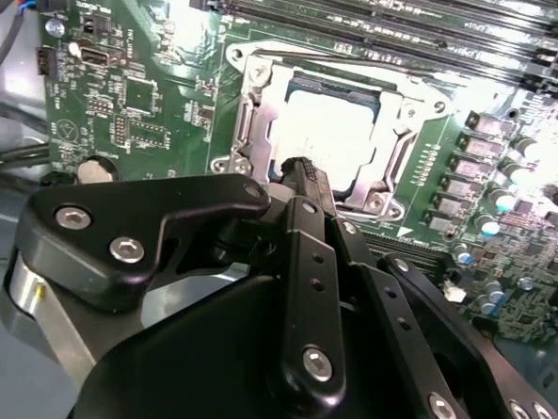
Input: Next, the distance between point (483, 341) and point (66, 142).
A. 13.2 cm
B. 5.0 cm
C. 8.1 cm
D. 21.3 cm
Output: D
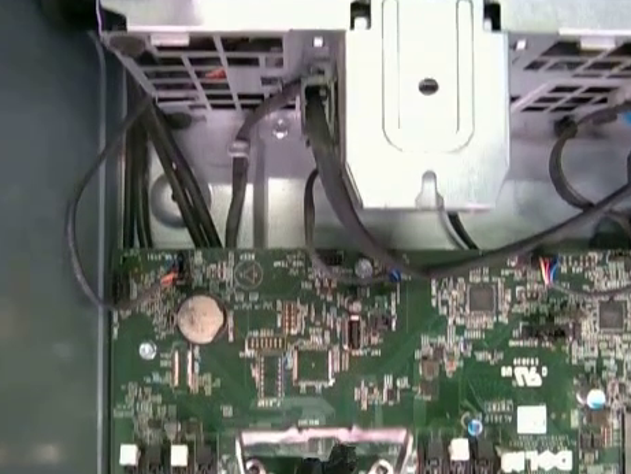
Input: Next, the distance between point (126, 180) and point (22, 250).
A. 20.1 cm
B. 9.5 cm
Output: B
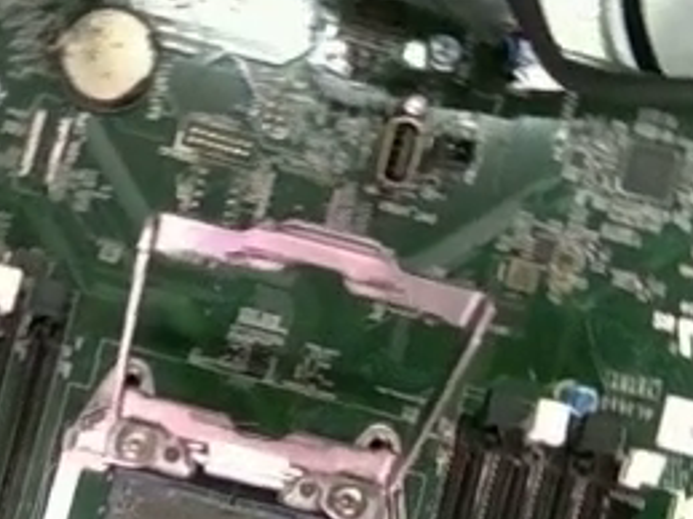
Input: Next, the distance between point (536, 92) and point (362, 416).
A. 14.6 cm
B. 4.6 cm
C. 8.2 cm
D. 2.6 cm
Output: C
